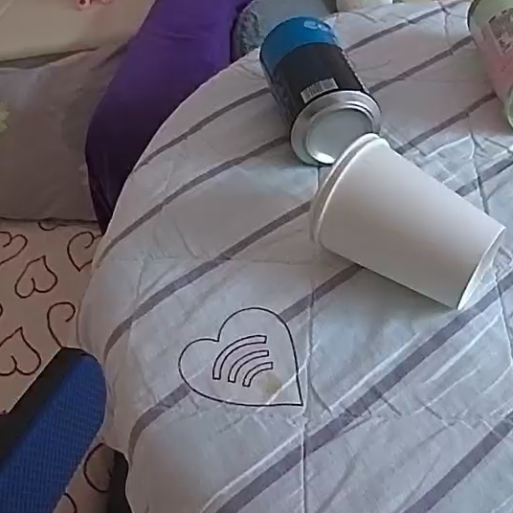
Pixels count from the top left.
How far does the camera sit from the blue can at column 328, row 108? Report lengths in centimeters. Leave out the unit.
37.6
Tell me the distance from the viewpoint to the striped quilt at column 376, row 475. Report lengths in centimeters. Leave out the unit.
25.2
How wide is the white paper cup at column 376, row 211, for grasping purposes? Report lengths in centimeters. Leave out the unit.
5.8
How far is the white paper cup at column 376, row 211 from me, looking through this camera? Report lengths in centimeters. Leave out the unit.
30.5
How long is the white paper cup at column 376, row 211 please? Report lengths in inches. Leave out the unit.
3.8
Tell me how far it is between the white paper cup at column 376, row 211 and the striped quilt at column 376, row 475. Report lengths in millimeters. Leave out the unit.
132
